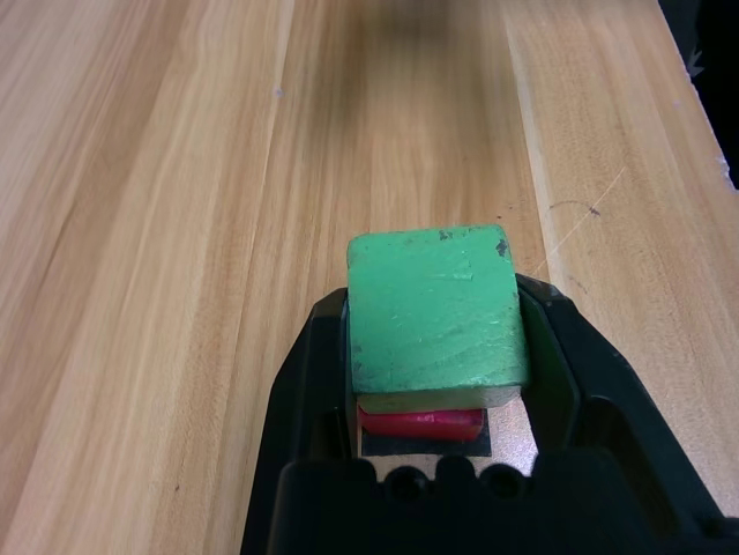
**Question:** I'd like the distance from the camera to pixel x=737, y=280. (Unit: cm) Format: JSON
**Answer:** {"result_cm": 19.1}

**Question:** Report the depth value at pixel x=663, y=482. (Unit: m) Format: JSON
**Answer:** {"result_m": 0.067}

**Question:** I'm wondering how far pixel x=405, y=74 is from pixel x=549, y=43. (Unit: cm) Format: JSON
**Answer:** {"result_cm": 8.4}

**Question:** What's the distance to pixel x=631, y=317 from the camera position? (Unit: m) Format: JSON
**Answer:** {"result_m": 0.187}

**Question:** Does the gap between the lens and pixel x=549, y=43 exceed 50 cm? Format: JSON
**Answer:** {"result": false}

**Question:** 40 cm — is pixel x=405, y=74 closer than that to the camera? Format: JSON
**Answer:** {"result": true}

